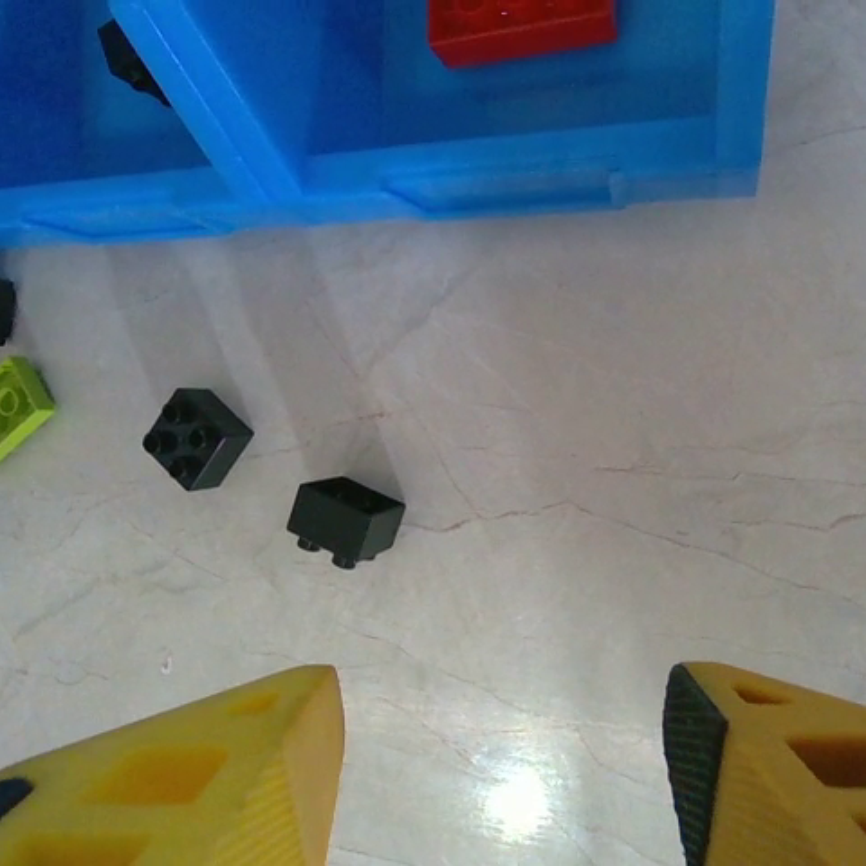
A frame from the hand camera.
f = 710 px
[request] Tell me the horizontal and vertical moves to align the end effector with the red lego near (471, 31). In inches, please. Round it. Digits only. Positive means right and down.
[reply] (0, -4)
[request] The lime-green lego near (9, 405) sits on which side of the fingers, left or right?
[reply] left
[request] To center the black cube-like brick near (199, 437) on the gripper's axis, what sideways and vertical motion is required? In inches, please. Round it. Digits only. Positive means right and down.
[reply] (-5, 2)
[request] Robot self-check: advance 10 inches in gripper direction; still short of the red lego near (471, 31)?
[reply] no
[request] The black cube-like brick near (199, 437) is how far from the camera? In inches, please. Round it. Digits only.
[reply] 11
